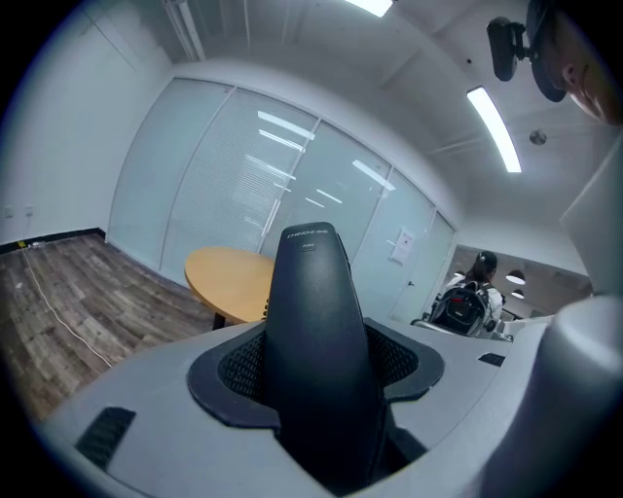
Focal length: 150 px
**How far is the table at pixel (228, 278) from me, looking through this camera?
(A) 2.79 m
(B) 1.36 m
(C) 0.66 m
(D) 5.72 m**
(C) 0.66 m

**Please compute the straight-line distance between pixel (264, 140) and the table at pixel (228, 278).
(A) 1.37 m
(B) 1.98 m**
(A) 1.37 m

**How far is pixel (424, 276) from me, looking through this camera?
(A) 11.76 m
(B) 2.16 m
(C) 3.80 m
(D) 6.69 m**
(B) 2.16 m

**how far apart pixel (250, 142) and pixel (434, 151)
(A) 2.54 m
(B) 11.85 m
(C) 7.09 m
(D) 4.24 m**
(A) 2.54 m

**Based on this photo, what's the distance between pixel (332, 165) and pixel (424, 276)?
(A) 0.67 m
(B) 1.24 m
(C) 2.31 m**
(C) 2.31 m

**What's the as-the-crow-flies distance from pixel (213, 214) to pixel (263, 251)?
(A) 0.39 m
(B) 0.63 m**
(B) 0.63 m

